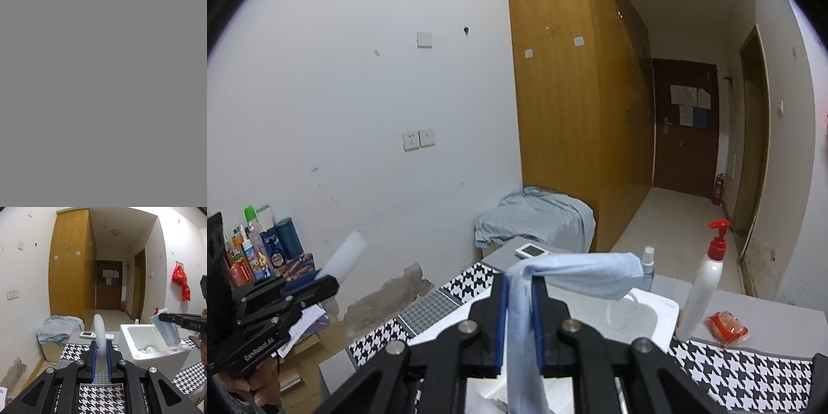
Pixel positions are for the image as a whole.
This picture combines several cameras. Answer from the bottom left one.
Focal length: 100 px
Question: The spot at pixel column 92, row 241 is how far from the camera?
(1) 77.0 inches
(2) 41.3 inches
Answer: 1

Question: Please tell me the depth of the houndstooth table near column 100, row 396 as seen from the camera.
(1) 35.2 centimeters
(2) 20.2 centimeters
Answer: 2

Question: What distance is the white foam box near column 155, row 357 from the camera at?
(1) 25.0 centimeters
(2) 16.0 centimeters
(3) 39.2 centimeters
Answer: 2

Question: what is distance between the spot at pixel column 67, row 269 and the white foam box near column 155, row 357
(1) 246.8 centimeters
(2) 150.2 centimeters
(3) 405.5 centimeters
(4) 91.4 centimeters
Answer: 2

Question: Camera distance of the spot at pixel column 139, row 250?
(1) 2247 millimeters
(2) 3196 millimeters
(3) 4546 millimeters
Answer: 1

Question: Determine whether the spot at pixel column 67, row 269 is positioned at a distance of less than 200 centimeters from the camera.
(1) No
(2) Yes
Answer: 2

